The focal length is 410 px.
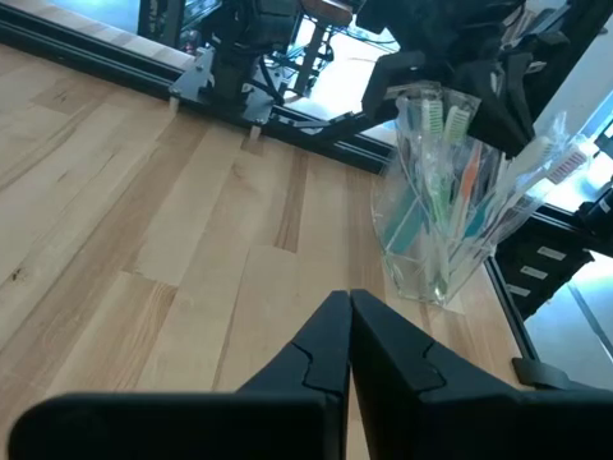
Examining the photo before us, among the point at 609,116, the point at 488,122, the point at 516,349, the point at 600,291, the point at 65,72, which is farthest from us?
the point at 609,116

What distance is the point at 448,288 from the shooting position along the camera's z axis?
0.40 m

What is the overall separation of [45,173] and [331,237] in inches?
10.63

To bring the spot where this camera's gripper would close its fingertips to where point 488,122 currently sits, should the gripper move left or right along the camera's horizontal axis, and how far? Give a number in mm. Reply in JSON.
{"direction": "right", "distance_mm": 130}

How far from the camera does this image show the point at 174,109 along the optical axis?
525 mm

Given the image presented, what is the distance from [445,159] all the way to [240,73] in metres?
0.29

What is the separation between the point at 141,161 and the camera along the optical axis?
421 mm

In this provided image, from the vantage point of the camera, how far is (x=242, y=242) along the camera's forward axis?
381 millimetres

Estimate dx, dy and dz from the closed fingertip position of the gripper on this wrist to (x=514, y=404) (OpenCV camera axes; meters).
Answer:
(0.006, -0.005, -0.074)

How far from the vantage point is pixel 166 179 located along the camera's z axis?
1.358ft

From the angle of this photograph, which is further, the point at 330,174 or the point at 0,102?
the point at 330,174

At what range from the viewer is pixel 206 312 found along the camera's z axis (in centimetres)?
30.9

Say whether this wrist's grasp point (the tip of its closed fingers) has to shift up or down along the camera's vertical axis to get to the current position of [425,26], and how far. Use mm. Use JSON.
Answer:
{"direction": "up", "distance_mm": 188}

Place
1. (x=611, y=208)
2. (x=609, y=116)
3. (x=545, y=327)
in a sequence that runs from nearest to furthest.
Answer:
(x=611, y=208)
(x=545, y=327)
(x=609, y=116)

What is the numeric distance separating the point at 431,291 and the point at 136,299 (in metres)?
0.26

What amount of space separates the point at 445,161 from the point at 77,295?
29.8 cm

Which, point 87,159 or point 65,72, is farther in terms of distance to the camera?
point 65,72

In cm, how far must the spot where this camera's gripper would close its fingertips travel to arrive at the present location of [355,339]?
2.3

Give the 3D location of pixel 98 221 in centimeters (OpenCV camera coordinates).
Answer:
(-17.1, -0.7, 34.2)

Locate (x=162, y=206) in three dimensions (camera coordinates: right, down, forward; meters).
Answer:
(-0.132, -0.022, 0.381)

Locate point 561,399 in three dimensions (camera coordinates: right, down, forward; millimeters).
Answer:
(22, 14, 34)

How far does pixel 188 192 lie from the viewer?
0.41m

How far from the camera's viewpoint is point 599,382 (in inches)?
68.52

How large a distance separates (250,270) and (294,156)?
0.742ft

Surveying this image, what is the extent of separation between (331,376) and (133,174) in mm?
390

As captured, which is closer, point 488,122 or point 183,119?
point 488,122

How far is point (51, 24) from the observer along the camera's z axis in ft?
1.80
